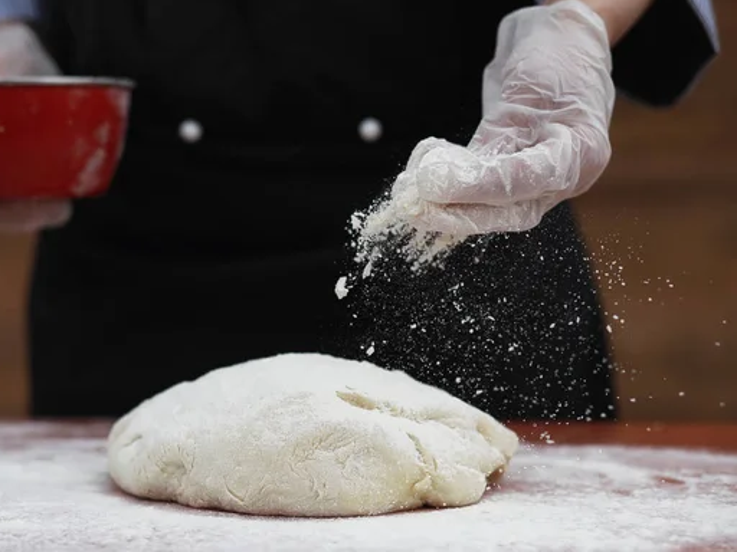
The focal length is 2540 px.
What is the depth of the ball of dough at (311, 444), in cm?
134.8
